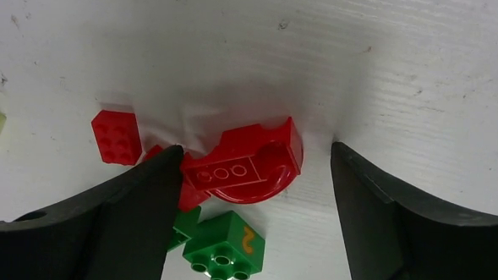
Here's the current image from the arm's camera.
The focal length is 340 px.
The lateral correction needed for the pale yellow-green lego at column 1, row 119 is to the left.
To reach the red lego at column 113, row 128, the hand has to go left.
Horizontally, the green brick at column 227, row 249 is offset from the gripper to the left.
The fingertips would come level with the pale yellow-green lego at column 1, row 119 after a forward move of 1.5cm.
